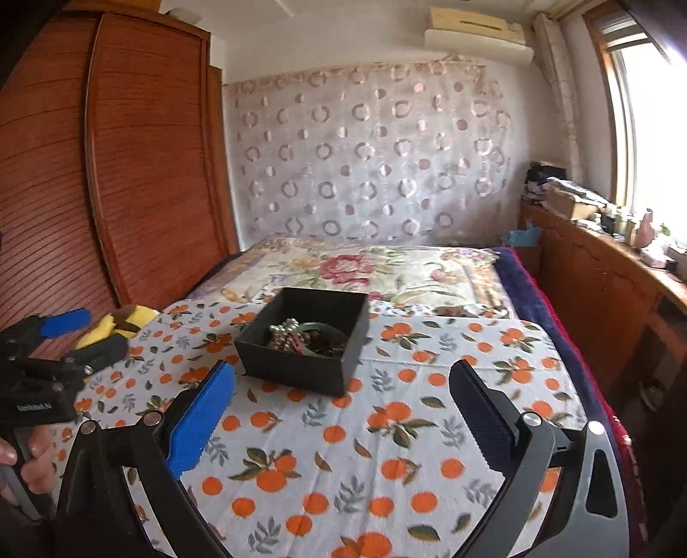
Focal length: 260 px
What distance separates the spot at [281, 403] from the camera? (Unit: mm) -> The spot at [281, 403] sits about 265 mm away.
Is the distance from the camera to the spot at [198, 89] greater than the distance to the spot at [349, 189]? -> nope
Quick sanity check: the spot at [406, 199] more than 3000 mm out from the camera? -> nope
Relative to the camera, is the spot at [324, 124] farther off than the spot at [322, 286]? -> yep
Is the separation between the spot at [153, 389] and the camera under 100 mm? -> nope
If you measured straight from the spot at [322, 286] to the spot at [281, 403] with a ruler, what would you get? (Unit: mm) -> They're about 862 mm apart.
